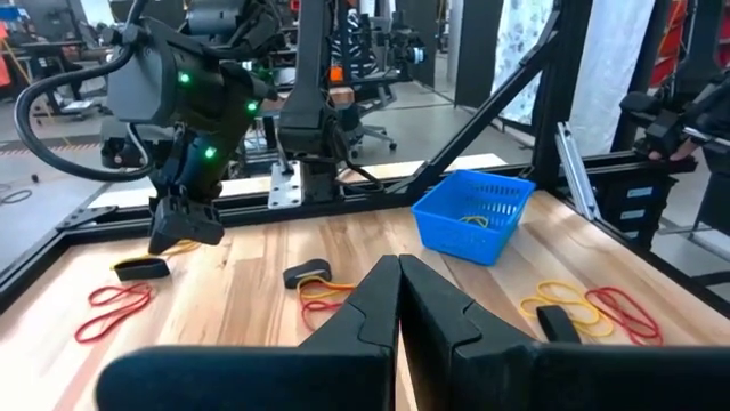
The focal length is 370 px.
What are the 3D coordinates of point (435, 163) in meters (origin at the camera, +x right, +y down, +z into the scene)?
(0.102, -0.067, 0.556)

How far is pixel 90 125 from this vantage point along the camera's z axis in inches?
172.66

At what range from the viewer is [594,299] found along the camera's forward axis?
37.6 centimetres

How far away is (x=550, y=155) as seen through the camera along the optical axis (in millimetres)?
578

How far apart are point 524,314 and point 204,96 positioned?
0.354 m

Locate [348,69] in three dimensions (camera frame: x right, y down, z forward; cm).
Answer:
(-8.8, -64.5, 170.6)

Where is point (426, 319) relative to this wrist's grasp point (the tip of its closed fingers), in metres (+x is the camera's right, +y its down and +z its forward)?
(0.002, 0.003, -0.036)

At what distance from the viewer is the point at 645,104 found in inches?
24.85

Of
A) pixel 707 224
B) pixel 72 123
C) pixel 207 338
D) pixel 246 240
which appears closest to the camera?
pixel 207 338

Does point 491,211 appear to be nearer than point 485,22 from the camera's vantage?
Yes

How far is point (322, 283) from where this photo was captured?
1.380ft

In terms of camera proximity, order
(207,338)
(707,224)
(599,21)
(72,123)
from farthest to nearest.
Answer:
1. (72,123)
2. (599,21)
3. (707,224)
4. (207,338)

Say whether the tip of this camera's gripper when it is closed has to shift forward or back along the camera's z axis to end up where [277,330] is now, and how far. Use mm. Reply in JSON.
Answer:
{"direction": "forward", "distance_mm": 253}

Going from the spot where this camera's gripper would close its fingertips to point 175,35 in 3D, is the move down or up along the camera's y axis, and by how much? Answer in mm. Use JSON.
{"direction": "up", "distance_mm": 151}

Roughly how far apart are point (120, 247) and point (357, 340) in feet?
1.860

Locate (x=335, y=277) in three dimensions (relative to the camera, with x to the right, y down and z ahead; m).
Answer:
(-0.037, 0.080, 0.430)

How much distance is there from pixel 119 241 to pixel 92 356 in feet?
0.746

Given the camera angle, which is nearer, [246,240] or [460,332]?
[460,332]

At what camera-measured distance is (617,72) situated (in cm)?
227.6

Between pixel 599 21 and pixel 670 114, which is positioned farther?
pixel 599 21

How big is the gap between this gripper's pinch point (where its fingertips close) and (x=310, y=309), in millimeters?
296

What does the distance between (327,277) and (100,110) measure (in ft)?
19.157

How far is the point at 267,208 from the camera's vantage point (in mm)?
555

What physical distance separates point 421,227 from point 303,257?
153mm

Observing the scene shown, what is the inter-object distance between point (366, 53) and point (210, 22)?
1.625 m

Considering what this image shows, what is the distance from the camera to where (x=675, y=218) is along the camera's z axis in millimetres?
2083

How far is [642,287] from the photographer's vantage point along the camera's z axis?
0.389 m
